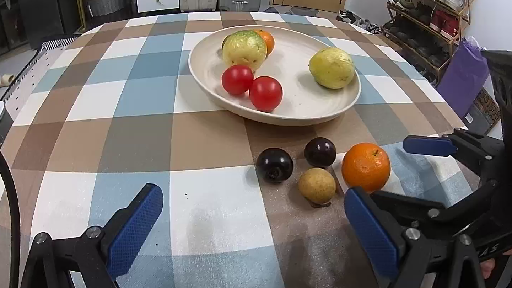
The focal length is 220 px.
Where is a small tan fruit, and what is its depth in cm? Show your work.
Position in the image: (316, 185)
Endpoints: (305, 199), (331, 174)
Size in pixels = sqrt((331 - 305)^2 + (199 - 174)^2) = 36 px
Actual size ≈ 2.4 cm
Distance from the camera = focal length * actual size / size in pixels = 220 * 2.4 / 36 = 14.7 cm
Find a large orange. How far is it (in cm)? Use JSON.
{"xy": [365, 166], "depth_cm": 13.5}
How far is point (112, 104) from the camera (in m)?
0.18
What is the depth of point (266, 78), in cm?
19.3
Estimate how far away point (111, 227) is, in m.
0.06
